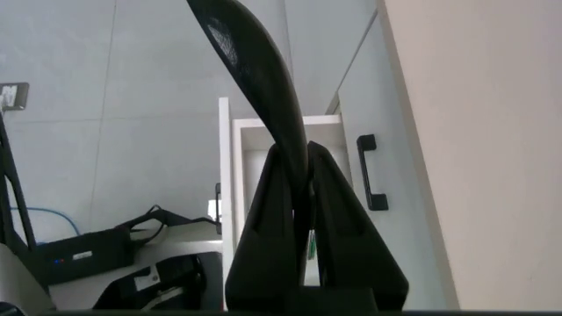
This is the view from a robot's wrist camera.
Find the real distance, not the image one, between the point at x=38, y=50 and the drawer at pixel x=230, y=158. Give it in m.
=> The distance is about 1.188 metres.
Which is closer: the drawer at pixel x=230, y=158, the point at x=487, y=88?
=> The closer one is the point at x=487, y=88.
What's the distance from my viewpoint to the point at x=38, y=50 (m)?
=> Close to 1.152 metres.
